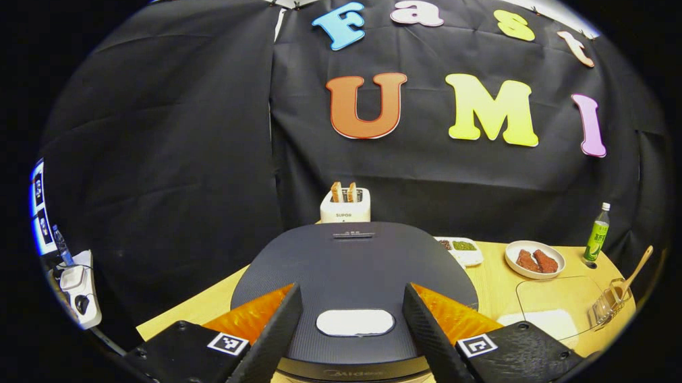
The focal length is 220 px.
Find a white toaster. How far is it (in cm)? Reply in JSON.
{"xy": [345, 206], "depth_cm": 47.1}
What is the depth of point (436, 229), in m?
0.709
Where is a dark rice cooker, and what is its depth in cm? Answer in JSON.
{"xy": [353, 263], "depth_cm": 19.6}
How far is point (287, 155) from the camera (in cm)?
81.4
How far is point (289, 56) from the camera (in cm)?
69.0
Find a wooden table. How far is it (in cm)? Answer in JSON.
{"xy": [202, 301], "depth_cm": 29.1}
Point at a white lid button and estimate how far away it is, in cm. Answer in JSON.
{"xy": [355, 322], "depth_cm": 12.4}
